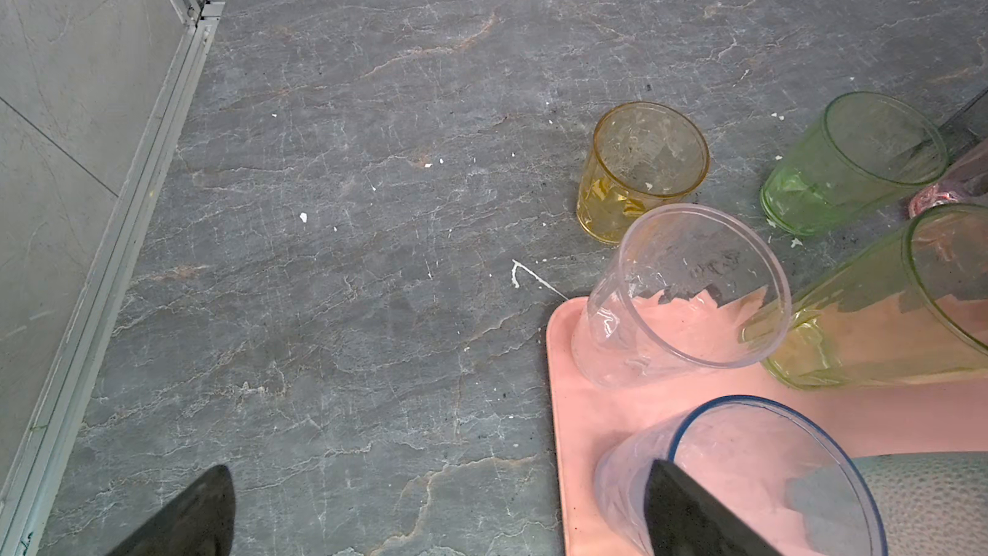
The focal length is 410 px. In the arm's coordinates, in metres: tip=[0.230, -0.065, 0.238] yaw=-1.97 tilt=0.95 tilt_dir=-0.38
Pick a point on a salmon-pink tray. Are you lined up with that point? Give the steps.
Salmon-pink tray: at (878, 427)
Where the gripper would land if it went straight down: (445, 493)
Error right in the image ≈ 0.322 m
Error up in the image ≈ 0.038 m
Image right, in the arm's axes = (cos(yaw), sin(yaw)) = (cos(-1.97), sin(-1.97)) = (-0.389, -0.921)
Image up, in the arm's axes = (-sin(yaw), cos(yaw)) = (0.921, -0.389)
Move = error right * image right + error up * image up = 0.322 * (-0.389, -0.921) + 0.038 * (0.921, -0.389) = (-0.090, -0.311) m
Goal = tip + move = (0.230, -0.065) + (-0.090, -0.311) = (0.140, -0.376) m
Length of the move = sqrt((-0.090)^2 + (-0.311)^2) = 0.324 m
Lined up (within 0.02 m)? 0.324 >= 0.02, so no
